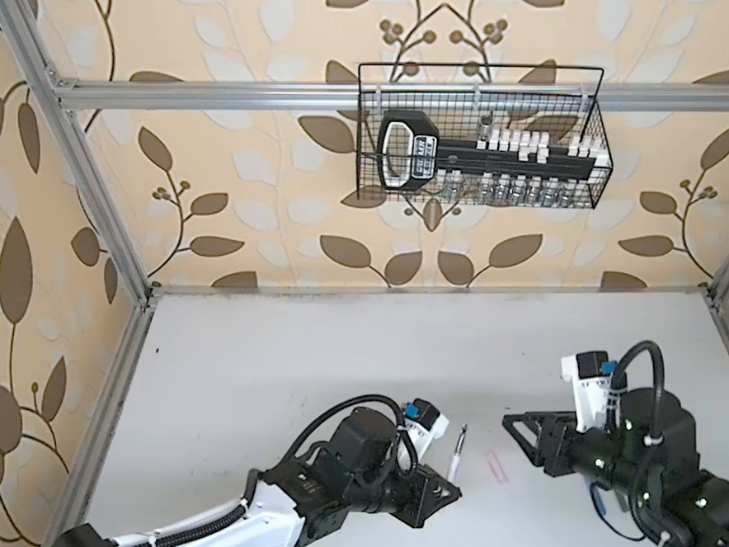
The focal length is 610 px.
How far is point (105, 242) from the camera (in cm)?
114.0
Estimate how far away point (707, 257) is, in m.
1.196
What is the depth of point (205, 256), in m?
1.199
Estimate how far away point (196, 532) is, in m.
0.499
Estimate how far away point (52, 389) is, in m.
0.968
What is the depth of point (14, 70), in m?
0.886
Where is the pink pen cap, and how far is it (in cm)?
(496, 467), 96.9 cm
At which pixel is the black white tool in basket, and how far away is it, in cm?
(411, 151), 84.7 cm
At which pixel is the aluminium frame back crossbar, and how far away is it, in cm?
(60, 93), 92.3 cm
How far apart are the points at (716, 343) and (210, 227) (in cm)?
97.7
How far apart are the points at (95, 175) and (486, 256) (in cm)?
72.3
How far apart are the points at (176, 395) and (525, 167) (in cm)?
70.0
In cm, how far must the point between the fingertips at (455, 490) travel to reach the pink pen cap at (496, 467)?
17.9
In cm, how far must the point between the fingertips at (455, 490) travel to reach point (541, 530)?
17.8
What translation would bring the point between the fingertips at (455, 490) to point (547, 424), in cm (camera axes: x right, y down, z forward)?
9.4, -10.1, -11.4
